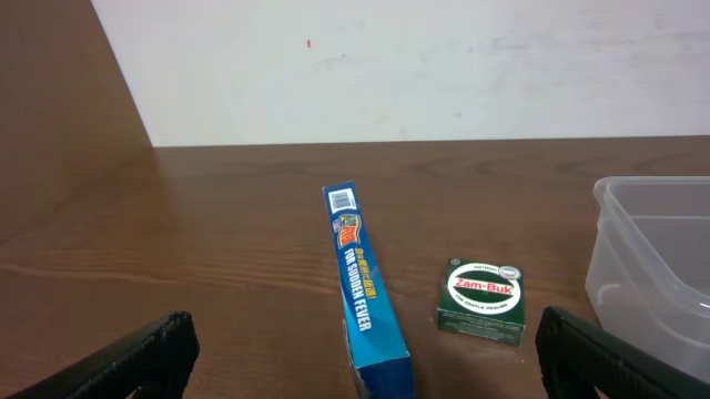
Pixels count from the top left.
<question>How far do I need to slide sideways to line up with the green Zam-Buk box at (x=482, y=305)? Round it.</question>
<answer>Best guess: 9 cm right.</answer>
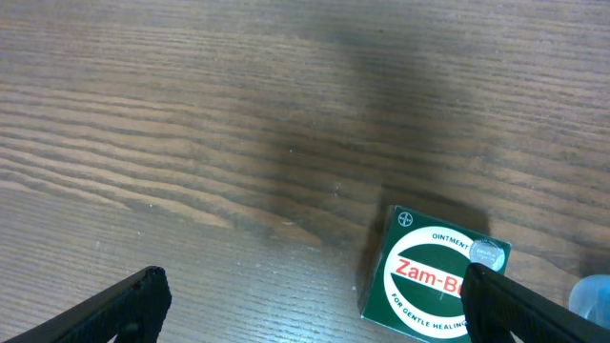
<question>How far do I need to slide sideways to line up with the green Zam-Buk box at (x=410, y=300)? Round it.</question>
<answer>Best guess: 5 cm right.</answer>
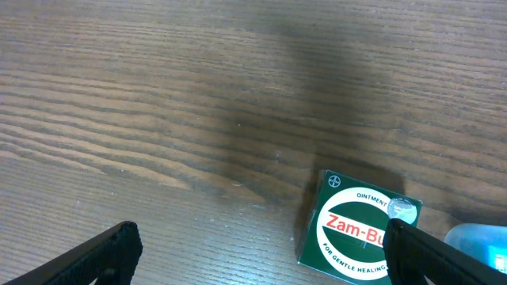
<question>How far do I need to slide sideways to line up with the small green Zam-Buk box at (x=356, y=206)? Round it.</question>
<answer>Best guess: 7 cm right.</answer>
